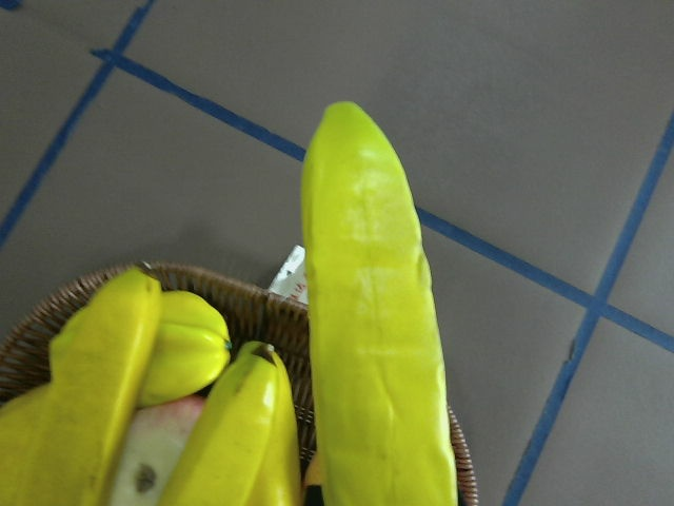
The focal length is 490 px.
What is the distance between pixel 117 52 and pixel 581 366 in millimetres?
414

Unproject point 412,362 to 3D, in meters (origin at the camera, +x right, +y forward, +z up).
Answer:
(0.021, 0.138, -0.031)

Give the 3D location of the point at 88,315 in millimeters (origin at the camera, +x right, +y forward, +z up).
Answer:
(-126, 246, -32)

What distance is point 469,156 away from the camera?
1.192 ft

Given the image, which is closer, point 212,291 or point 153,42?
point 212,291

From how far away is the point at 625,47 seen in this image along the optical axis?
1.234 feet

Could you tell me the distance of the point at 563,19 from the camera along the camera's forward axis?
379 mm

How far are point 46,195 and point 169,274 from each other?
13.1 cm

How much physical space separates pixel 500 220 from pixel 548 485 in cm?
18.5

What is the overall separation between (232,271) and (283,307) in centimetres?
6.6

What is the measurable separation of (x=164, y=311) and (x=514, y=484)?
25.8 centimetres

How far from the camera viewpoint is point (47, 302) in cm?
30.4

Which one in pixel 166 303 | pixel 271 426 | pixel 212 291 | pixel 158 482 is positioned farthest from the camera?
pixel 212 291

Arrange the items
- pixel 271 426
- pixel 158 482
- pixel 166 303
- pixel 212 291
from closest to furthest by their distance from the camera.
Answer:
1. pixel 271 426
2. pixel 158 482
3. pixel 166 303
4. pixel 212 291

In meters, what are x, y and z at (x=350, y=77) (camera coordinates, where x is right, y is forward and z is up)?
(0.009, 0.371, 0.133)

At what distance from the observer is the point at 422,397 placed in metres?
0.14

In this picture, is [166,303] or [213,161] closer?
[166,303]

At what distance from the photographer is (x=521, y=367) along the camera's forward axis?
34.2 centimetres

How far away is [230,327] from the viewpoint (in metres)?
0.32

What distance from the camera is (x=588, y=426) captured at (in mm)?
337

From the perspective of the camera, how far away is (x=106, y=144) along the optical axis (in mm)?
363

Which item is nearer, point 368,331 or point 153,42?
point 368,331

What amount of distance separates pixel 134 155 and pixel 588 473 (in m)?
0.39
